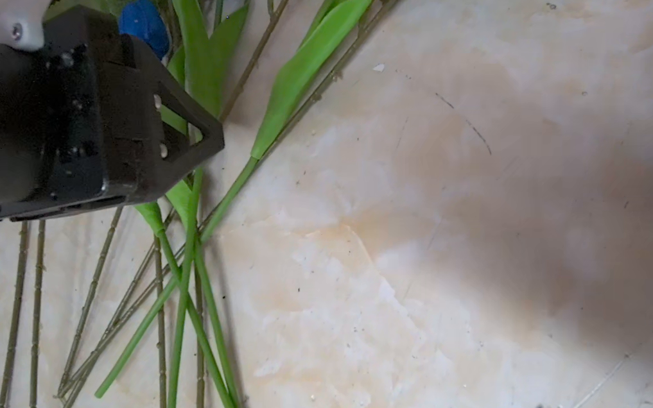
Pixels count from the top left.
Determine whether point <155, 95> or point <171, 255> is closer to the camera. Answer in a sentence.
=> I'd say point <155, 95>.
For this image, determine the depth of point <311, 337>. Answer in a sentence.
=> It's 24.4 centimeters away.
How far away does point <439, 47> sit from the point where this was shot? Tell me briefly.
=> Roughly 25.6 centimeters.
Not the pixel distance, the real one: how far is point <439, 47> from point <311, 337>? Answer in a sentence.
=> I get 17.5 centimeters.
